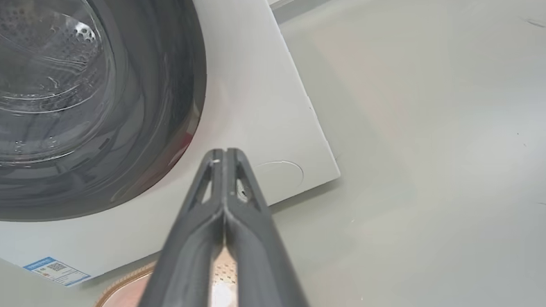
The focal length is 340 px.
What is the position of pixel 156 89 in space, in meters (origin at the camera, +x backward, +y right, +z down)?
(-0.388, -0.137, -0.075)

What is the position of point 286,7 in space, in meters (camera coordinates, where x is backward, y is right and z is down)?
(-1.076, 0.039, -0.460)

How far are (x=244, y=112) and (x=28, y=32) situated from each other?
28.1cm

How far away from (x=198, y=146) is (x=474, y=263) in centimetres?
41.1

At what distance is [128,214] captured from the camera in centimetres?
55.2

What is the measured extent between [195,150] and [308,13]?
0.789 m

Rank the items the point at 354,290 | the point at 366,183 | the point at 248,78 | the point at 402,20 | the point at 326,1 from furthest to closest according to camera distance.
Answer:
the point at 326,1
the point at 402,20
the point at 366,183
the point at 354,290
the point at 248,78

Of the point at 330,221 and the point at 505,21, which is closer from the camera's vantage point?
the point at 330,221

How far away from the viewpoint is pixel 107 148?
0.431 m

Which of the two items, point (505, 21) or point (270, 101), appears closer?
point (270, 101)

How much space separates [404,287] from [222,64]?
0.397 meters

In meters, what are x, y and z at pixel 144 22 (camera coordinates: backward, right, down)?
(-0.339, -0.132, -0.136)

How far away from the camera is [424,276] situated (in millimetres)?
499

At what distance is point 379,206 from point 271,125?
243 millimetres

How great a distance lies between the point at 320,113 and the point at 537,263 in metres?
0.464

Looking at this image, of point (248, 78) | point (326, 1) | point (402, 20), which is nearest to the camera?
point (248, 78)

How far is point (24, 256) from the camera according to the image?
1.895 feet

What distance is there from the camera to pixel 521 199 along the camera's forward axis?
0.516 meters

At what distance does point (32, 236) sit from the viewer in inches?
21.41

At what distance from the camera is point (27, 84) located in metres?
0.416

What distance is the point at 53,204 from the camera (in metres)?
0.463

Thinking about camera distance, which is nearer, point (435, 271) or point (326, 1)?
point (435, 271)

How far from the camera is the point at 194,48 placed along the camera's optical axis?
0.361 metres
